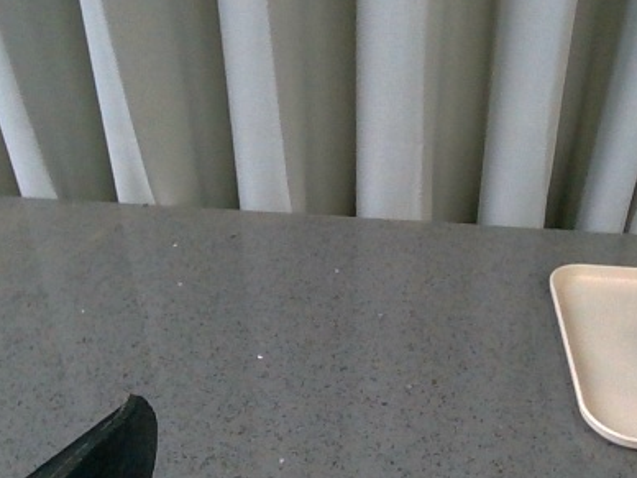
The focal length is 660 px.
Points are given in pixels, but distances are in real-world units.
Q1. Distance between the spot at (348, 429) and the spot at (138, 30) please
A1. 42.8 centimetres

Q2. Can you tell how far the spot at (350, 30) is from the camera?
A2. 64.5 centimetres

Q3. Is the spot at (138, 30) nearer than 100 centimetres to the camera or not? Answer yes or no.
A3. yes

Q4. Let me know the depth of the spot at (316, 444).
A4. 41.2 centimetres

